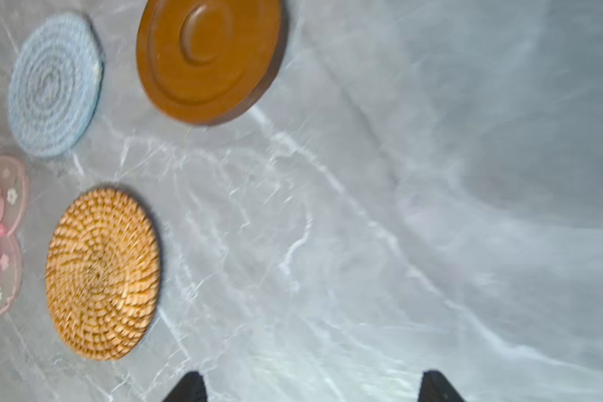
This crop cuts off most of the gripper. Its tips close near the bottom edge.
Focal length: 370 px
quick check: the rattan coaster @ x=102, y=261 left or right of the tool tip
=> left
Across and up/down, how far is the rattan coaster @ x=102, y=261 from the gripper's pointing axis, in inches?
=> left 5.8, down 2.8
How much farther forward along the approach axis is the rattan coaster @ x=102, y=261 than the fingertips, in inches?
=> 5.5
